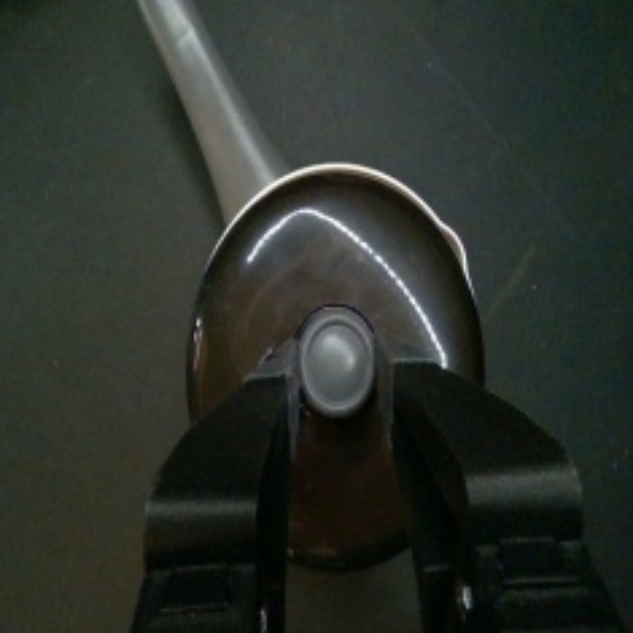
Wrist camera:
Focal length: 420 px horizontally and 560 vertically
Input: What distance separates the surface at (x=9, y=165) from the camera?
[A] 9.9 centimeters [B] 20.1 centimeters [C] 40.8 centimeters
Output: [B]
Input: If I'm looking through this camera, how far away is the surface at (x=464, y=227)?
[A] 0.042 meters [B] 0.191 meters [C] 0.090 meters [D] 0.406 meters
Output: [B]
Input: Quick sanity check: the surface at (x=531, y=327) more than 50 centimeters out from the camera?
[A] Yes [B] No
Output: [B]
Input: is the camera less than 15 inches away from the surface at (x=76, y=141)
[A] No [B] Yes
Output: [B]
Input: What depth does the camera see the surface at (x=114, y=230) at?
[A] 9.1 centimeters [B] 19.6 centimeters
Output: [B]
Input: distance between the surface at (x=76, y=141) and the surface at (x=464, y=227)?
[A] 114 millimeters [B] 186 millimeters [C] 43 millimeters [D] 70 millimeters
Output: [B]
